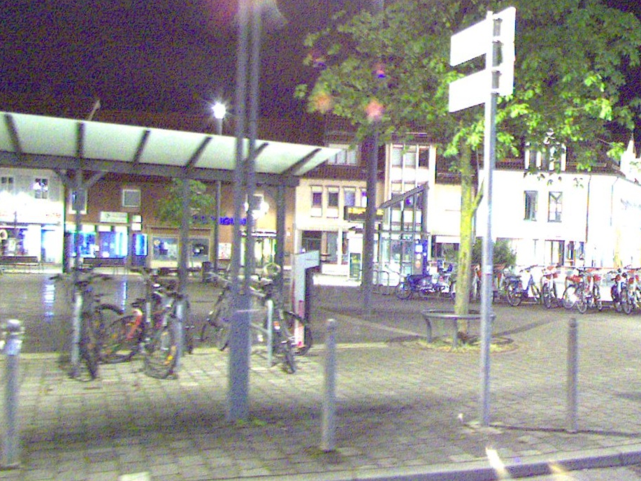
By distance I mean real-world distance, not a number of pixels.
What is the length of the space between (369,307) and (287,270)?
633 cm

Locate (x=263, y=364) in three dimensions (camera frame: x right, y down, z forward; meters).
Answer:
(-0.62, 1.38, 8.12)

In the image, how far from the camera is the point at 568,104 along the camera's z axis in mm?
9122

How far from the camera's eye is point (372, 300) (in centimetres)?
1882

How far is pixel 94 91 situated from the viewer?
53663mm

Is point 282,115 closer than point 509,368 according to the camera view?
No

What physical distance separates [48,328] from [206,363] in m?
4.30

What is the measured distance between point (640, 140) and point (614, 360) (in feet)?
158

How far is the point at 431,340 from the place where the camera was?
10331mm

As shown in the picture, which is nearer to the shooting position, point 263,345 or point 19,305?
point 263,345

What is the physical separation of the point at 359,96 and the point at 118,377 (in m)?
4.71

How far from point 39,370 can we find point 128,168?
8.22 feet

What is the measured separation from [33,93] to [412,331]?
160 ft

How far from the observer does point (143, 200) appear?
4875 cm

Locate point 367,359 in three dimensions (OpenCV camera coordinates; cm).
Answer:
(59, 141, 852)

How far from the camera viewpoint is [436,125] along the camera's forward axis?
1150 centimetres

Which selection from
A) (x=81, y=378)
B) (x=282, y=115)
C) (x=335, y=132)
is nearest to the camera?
(x=81, y=378)

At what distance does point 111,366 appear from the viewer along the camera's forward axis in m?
7.95

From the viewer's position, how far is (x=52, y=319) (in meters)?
12.6

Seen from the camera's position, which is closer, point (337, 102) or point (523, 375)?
point (523, 375)

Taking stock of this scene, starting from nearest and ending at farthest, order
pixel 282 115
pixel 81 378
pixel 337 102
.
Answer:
pixel 81 378 < pixel 337 102 < pixel 282 115

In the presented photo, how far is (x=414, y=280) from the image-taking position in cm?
2128

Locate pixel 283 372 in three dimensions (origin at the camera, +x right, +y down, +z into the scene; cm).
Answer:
(-38, 138, 767)
